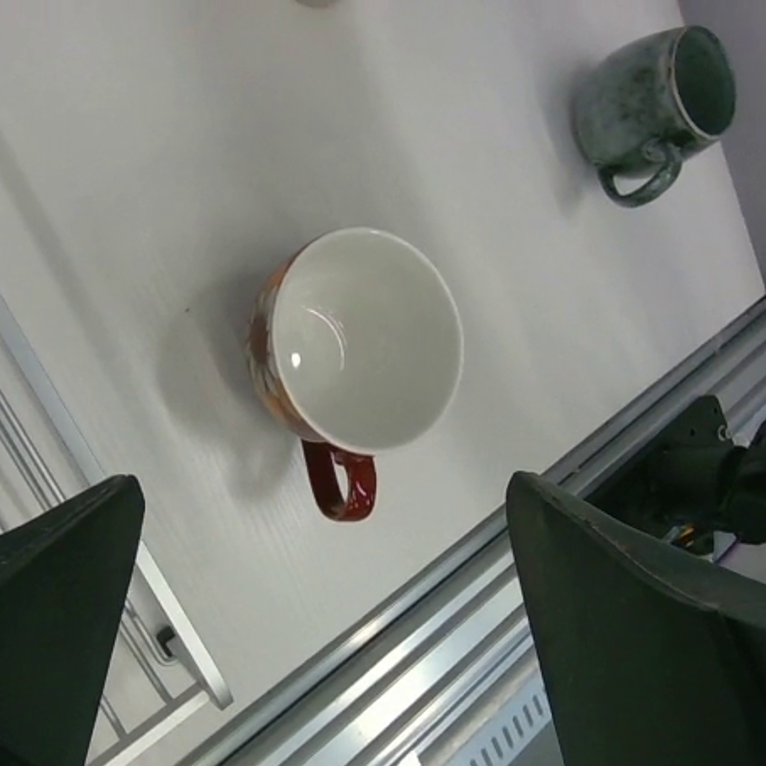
- quick check: the wide red cup left or right of the tool tip
- Right
- What's the depth of the wide red cup in this frame?
- ~15.2in
- Right or left: which way to slide the gripper toward the grey-blue mug?
- Right
- The grey-blue mug is how far from the camera?
- ~17.5in
